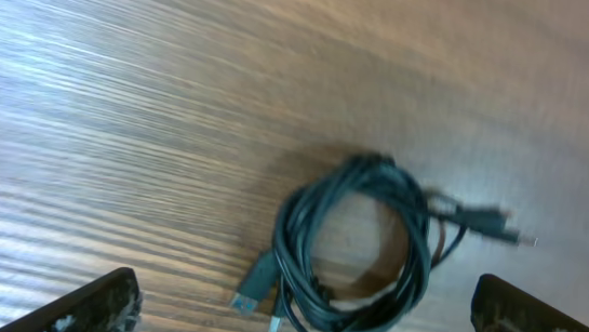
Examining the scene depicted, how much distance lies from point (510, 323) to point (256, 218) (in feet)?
0.427

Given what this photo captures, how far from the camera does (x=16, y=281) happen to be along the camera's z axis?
0.548 ft

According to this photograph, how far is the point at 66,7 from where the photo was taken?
0.161m

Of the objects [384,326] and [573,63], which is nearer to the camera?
[384,326]

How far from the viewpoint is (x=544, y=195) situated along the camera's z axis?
225 mm

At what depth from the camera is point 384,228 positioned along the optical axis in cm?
20.3

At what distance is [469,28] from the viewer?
8.01 inches

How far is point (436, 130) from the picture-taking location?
0.204 metres

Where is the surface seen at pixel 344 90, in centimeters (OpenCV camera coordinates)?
(2.7, -4.1, 19.1)

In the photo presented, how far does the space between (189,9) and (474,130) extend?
17.5cm

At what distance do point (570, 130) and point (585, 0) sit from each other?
0.085 meters

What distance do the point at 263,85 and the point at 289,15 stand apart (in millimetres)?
39

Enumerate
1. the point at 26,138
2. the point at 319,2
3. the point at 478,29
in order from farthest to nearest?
the point at 478,29 → the point at 319,2 → the point at 26,138

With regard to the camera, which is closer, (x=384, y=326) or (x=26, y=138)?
(x=26, y=138)

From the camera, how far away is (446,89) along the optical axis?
0.669ft

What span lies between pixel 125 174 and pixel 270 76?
0.283 ft

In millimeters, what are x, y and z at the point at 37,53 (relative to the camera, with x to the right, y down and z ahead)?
(-115, -50, 161)

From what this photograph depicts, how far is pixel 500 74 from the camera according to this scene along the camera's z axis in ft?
0.691

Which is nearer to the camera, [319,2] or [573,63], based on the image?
[319,2]

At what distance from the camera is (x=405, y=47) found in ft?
0.644

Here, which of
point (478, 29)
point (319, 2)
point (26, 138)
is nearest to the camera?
point (26, 138)

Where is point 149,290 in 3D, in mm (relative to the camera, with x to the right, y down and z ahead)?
(-73, 63, 179)

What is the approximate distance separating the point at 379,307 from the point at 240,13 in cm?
17.1
